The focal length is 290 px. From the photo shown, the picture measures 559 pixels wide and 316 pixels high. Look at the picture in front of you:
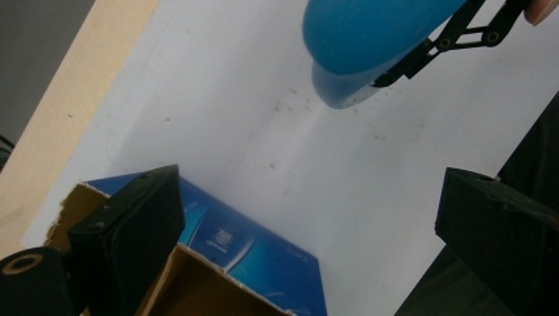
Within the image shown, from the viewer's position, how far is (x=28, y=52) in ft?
3.37

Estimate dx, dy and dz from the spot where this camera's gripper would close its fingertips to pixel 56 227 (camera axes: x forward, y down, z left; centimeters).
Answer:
(12.7, 5.1, 19.9)

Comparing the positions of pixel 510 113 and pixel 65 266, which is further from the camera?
pixel 510 113

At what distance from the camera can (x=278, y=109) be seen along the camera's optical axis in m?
0.38

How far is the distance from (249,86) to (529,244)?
0.35 meters

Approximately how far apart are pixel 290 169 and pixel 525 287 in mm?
326

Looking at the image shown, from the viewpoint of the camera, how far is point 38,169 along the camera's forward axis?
406mm

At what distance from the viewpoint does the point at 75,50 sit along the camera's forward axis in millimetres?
389

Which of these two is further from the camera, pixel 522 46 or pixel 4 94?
pixel 4 94

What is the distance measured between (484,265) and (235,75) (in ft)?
1.16

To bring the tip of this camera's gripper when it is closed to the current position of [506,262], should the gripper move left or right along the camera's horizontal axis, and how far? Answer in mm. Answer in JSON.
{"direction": "right", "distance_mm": 45}

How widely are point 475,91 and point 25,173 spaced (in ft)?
2.07

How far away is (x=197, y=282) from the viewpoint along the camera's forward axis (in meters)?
0.36

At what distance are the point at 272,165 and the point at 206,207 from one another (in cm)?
10.3

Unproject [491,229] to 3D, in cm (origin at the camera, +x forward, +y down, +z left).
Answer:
(7.3, 1.8, -5.5)

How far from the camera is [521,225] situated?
64mm

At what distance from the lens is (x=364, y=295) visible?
39.7 centimetres

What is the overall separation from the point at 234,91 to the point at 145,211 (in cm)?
32.7

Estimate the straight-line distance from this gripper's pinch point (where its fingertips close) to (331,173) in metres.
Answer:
0.28

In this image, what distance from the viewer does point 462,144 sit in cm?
37.7

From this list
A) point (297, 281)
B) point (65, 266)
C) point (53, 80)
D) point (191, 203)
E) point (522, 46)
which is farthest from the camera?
point (53, 80)

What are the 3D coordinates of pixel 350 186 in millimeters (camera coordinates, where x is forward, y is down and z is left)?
(386, 38, -95)

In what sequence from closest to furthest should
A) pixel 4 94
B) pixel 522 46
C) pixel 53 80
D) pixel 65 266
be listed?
pixel 65 266
pixel 522 46
pixel 53 80
pixel 4 94

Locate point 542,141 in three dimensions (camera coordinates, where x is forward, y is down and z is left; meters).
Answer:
(0.446, -0.027, -0.412)

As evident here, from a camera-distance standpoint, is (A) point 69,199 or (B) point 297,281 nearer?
(A) point 69,199

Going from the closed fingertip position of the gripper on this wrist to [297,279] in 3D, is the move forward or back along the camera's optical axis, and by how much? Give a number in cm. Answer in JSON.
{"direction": "forward", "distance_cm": 17.9}

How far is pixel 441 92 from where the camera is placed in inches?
14.67
